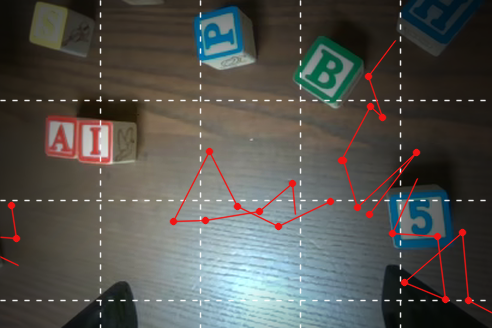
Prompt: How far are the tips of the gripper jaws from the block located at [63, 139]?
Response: 23.5 cm

